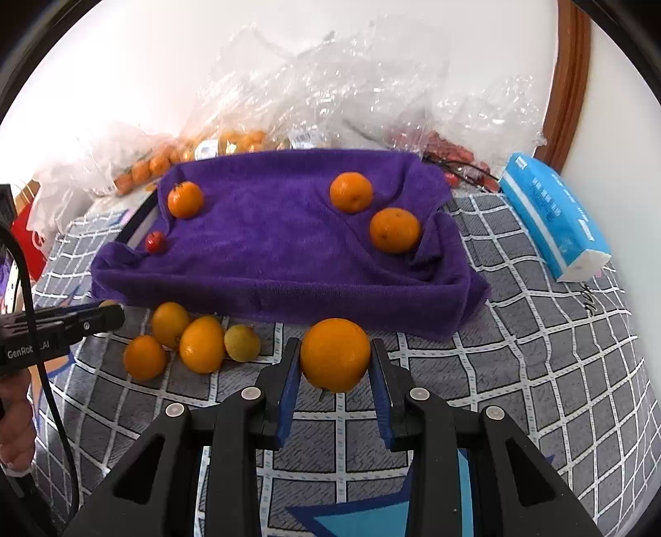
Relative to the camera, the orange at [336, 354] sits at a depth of 0.098 m.
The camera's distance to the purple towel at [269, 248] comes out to 0.215 m.
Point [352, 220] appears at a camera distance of 0.233 m.
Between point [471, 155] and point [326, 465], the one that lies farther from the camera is point [471, 155].
